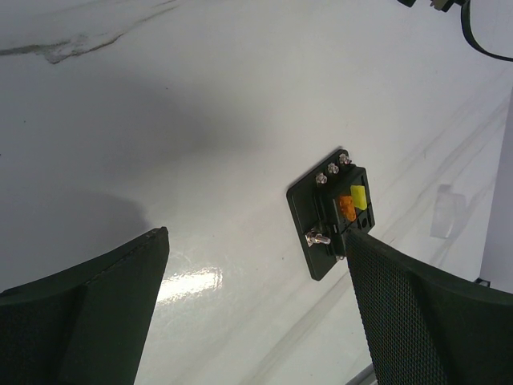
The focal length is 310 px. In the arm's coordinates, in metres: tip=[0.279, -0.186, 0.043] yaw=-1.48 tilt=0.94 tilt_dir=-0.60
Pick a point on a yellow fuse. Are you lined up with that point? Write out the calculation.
Yellow fuse: pixel (358, 194)
Going straight down, the gripper lands at: (202, 215)
Offset right in the picture ≈ 0.115 m
Offset up in the picture ≈ 0.001 m
Picture right, in the arm's axes = (cos(yaw), sin(yaw)) = (cos(-1.48), sin(-1.48)) = (0.091, -0.996)
Picture up, in the arm's axes = (-sin(yaw), cos(yaw)) = (0.996, 0.091)
Move = offset right × picture right + offset up × picture up = 0.115 × (0.091, -0.996) + 0.001 × (0.996, 0.091) = (0.011, -0.114) m
New position = tip + move = (0.279, -0.186) + (0.011, -0.114) = (0.290, -0.300) m
Length of the move = √(0.011² + (-0.114)²) = 0.115 m
Lined up (within 0.02 m)? 0.115 ≥ 0.02, so no
